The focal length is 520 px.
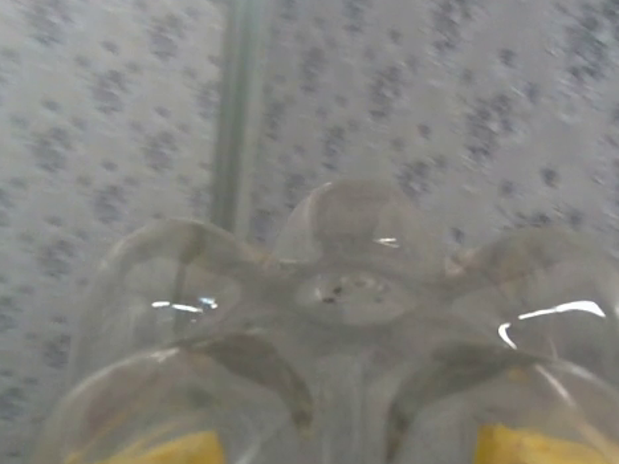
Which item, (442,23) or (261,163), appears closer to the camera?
(442,23)

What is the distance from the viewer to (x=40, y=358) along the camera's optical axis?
654 millimetres

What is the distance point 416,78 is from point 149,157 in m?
0.354

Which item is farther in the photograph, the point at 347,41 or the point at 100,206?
the point at 100,206

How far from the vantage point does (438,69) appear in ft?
1.288

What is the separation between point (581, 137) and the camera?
302 millimetres

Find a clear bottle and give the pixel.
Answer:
(354, 370)

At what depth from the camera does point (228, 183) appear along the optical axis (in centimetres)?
67.1

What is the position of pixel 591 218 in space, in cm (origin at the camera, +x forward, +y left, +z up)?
(29.9, -16.8, 0.8)

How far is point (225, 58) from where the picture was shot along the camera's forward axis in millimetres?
629

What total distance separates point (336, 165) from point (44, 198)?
0.328m

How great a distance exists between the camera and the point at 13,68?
0.527 metres

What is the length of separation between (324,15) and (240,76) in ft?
0.504

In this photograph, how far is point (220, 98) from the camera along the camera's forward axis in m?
0.647

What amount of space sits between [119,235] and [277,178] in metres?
0.211

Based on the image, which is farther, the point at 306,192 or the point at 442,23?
the point at 306,192

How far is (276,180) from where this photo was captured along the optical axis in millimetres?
609

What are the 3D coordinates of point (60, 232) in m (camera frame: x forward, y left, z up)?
(0.609, 0.285, -0.001)
